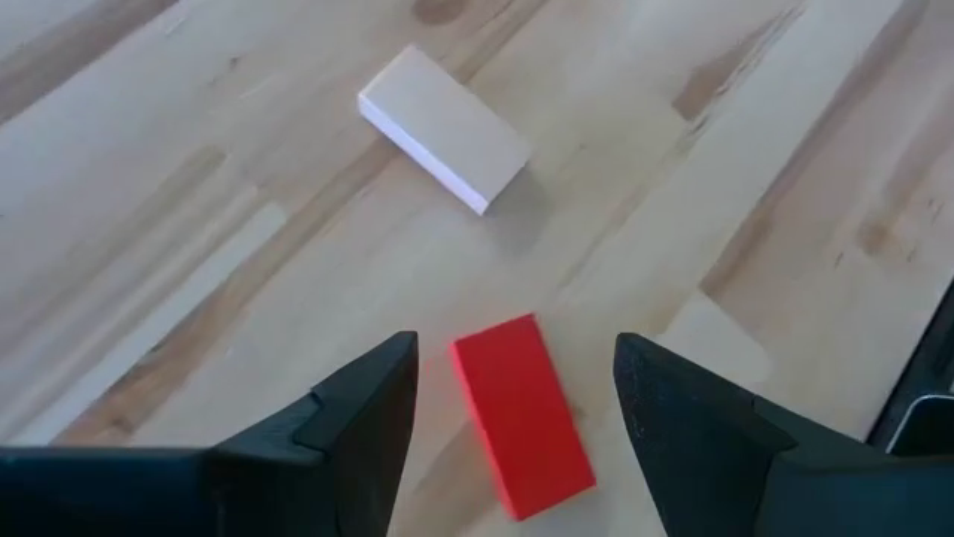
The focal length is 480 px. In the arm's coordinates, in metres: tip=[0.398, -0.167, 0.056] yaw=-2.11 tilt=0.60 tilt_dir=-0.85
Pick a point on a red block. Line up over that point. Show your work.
Red block: at (520, 415)
Spot straight below the gripper: (479, 365)
Gap right in the image ≈ 0.013 m
Gap up in the image ≈ -0.016 m
Image right, in the arm's axes = (cos(yaw), sin(yaw)) = (cos(-2.11), sin(-2.11)) = (-0.513, -0.858)
Image up, in the arm's axes = (-sin(yaw), cos(yaw)) = (0.858, -0.513)
Move = gap right × image right + gap up × image up = 0.013 × (-0.513, -0.858) + (-0.016) × (0.858, -0.513) = (-0.020, -0.003) m
New position = tip + move = (0.398, -0.167) + (-0.020, -0.003) = (0.378, -0.170) m
Distance to move = √((-0.020)² + (-0.003)²) = 0.02022 m
Already lined up (within 0.02 m)? 0.02022 ≥ 0.02, so no
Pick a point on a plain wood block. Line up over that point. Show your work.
Plain wood block: at (444, 127)
Spot straight below the gripper: (479, 365)
Gap right in the image ≈ -0.013 m
Gap up in the image ≈ 0.084 m
Image right, in the arm's axes = (cos(yaw), sin(yaw)) = (cos(-2.11), sin(-2.11)) = (-0.513, -0.858)
Image up, in the arm's axes = (-sin(yaw), cos(yaw)) = (0.858, -0.513)
Move = gap right × image right + gap up × image up = -0.013 × (-0.513, -0.858) + 0.084 × (0.858, -0.513) = (0.079, -0.032) m
New position = tip + move = (0.398, -0.167) + (0.079, -0.032) = (0.477, -0.199) m
Distance to move = √(0.079² + (-0.032)²) = 0.085 m
Already lined up (within 0.02 m)? 0.085 ≥ 0.02, so no
